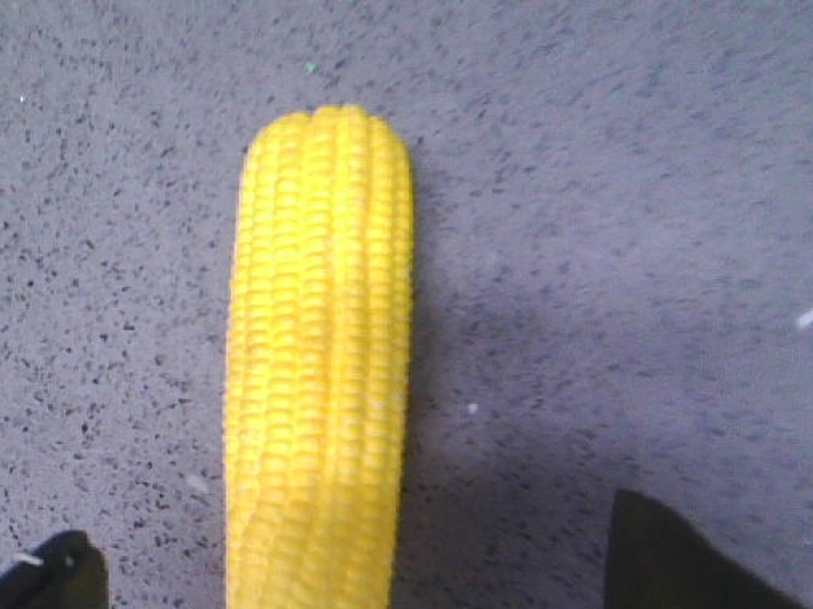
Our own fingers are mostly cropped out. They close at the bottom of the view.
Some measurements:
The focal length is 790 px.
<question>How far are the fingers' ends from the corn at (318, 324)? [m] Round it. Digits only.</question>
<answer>0.09</answer>
